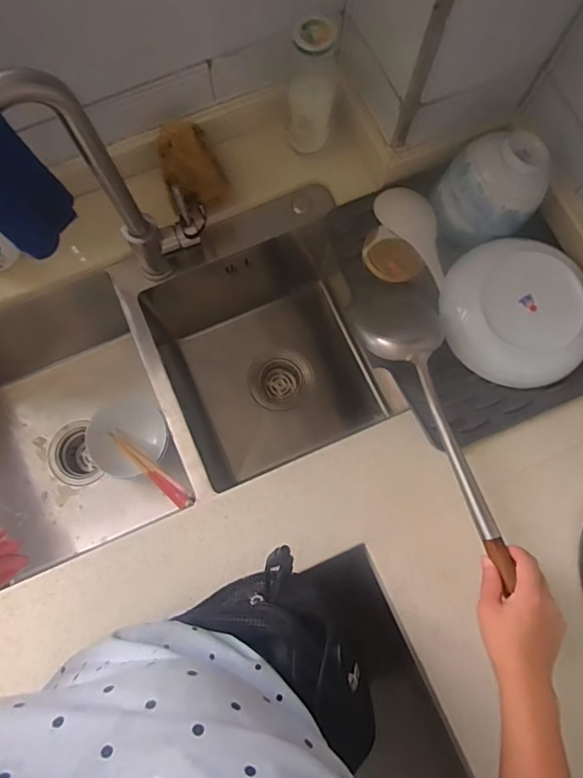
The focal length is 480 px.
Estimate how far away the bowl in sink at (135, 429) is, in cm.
76.8
